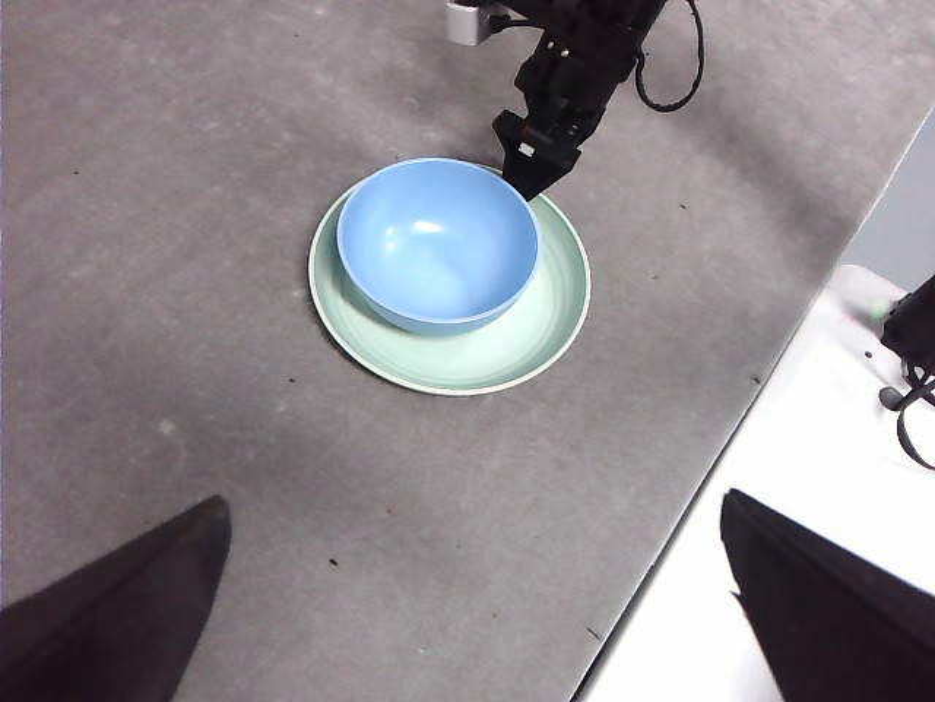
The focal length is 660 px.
Left or right: where is the blue bowl at column 440, row 242 relative to the jaws? Left.
how far in front of the tool tip is the green plate at column 488, row 359, along the approach
Round it. I'd say 33cm.
How far in the gripper's pointing direction does the blue bowl at column 440, row 242 lie beyond the fingertips? Round it. Something like 39cm.
